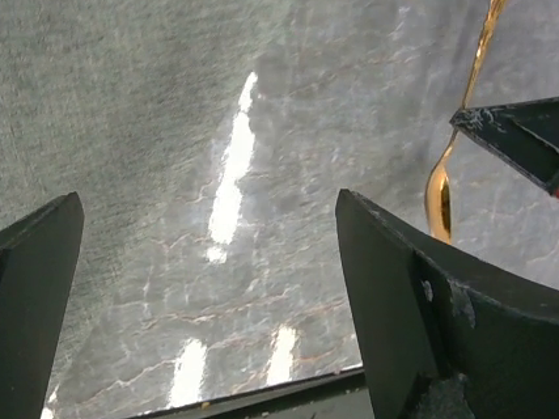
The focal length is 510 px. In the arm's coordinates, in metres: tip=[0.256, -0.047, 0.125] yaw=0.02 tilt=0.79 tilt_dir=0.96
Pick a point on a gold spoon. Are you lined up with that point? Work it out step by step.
Gold spoon: at (436, 195)
Going straight down, the gripper lands at: (86, 125)
Error right in the image ≈ 0.241 m
Error up in the image ≈ -0.078 m
Image right, in the arm's axes = (cos(yaw), sin(yaw)) = (cos(0.02), sin(0.02)) = (1.000, 0.020)
Image up, in the arm's axes = (-sin(yaw), cos(yaw)) = (-0.020, 1.000)
Move = error right × image right + error up × image up = 0.241 × (1.000, 0.020) + (-0.078) × (-0.020, 1.000) = (0.243, -0.073) m
Goal = tip + move = (0.256, -0.047) + (0.243, -0.073) = (0.499, -0.120) m
Length of the move = √(0.243² + (-0.073)²) = 0.254 m
Lined up (within 0.02 m)? 0.254 ≥ 0.02, so no
